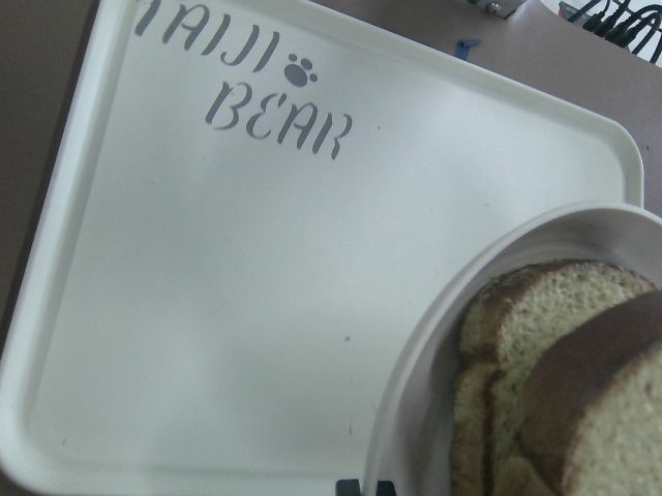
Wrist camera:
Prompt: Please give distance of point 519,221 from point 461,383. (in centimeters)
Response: about 19.6 cm

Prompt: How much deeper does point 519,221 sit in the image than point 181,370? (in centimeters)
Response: about 8.9 cm

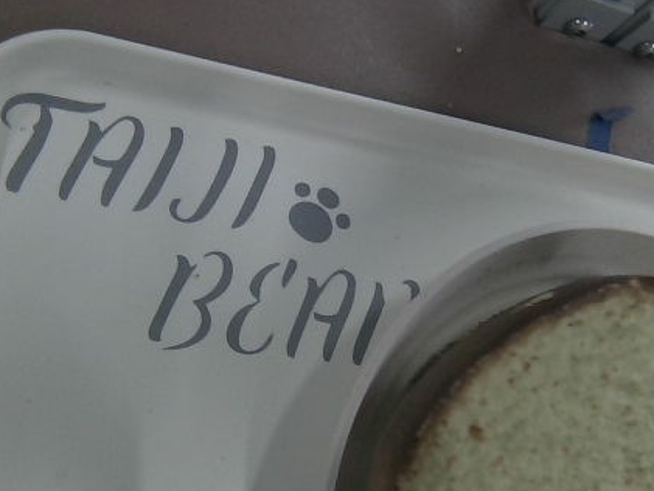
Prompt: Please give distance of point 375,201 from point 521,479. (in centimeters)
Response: about 10.0 cm

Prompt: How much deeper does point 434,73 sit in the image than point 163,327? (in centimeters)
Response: about 5.4 cm

